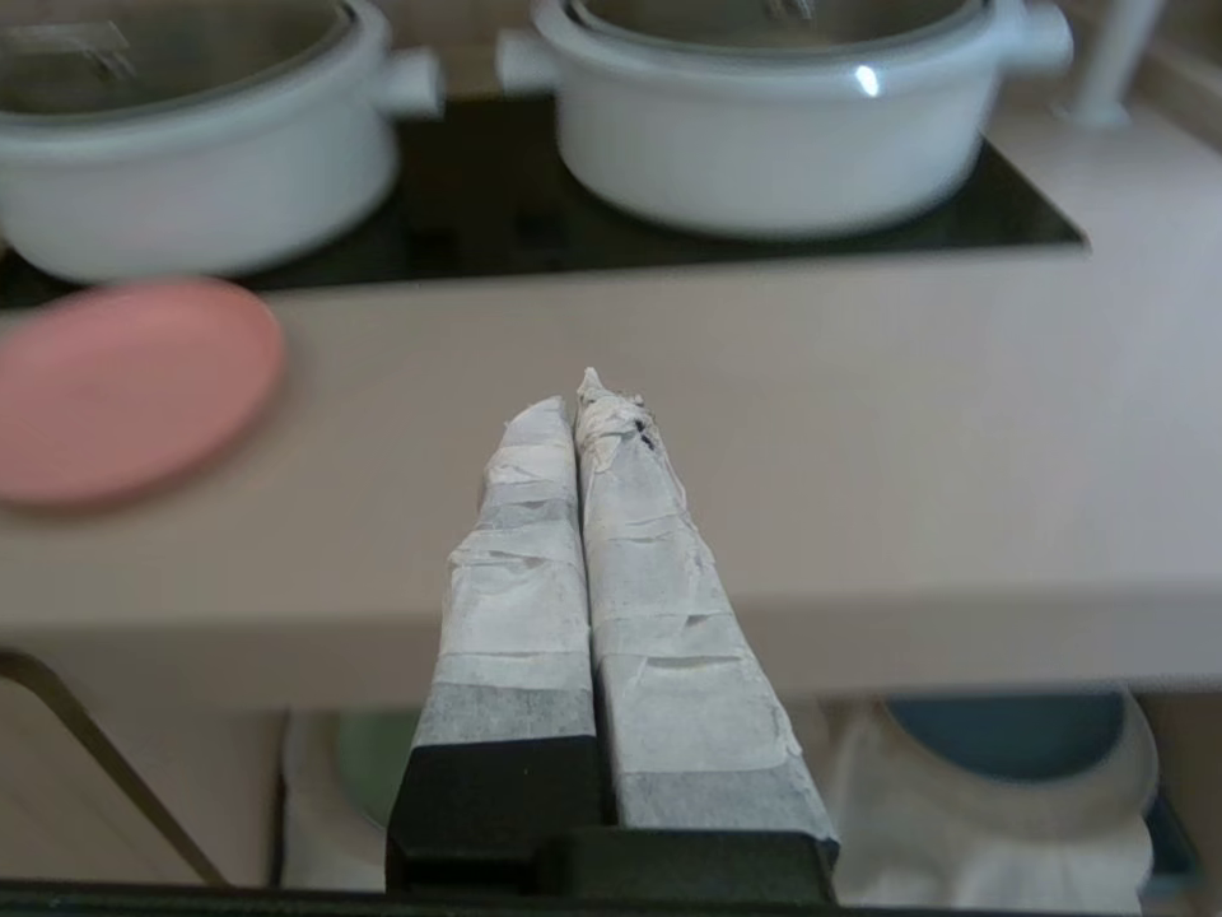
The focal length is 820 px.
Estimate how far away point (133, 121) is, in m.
0.485
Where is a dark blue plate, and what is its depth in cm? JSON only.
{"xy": [1004, 731], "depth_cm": 68.1}
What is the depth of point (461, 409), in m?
0.442
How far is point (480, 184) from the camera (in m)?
0.632
